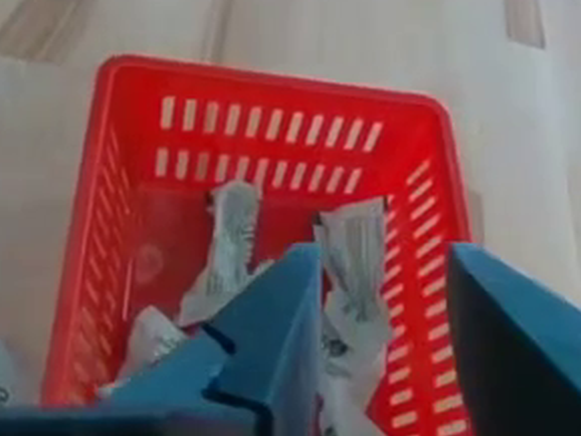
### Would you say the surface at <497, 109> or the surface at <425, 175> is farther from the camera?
The surface at <497, 109> is the more distant one.

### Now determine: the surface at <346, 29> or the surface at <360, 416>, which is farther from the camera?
The surface at <346, 29> is deeper.

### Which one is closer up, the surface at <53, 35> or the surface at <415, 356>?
That would be the surface at <415, 356>.

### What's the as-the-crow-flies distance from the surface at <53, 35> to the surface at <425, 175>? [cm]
Estimated: 15.7 centimetres.

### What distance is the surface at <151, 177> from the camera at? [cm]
23.3 centimetres from the camera.

